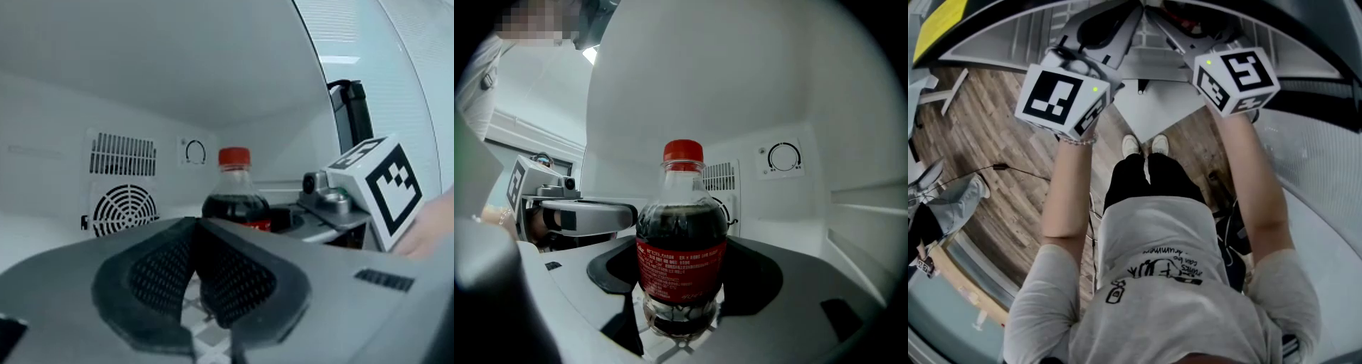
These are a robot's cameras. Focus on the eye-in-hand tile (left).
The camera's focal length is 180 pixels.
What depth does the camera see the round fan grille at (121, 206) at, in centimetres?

Roughly 19 centimetres from the viewpoint.

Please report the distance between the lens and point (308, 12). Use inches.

About 61 inches from the camera.

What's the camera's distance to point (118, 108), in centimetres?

That's 18 centimetres.

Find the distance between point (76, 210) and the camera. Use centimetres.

Maybe 15 centimetres.

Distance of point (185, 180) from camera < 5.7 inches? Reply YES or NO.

NO

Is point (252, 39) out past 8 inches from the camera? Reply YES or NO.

NO

